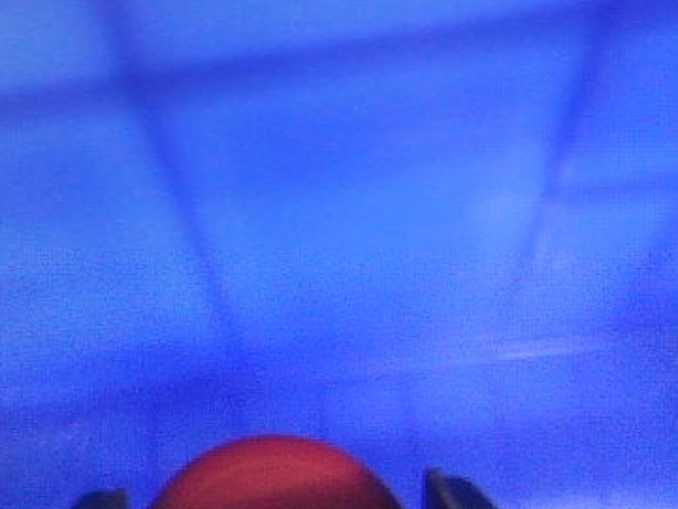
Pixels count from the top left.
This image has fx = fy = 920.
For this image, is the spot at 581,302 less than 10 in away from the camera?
Yes.

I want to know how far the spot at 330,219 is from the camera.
6.0 in.

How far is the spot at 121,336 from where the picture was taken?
7.1 in.

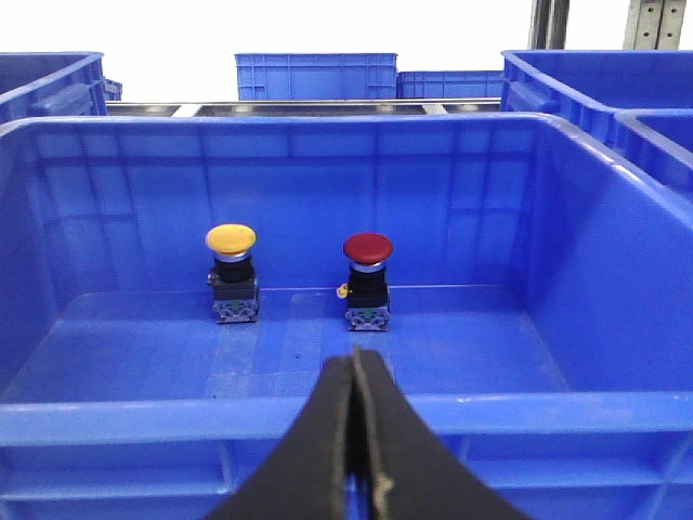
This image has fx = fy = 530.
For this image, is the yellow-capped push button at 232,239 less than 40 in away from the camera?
Yes.

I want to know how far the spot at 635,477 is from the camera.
6.1 in.

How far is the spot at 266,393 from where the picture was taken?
14.2 in.

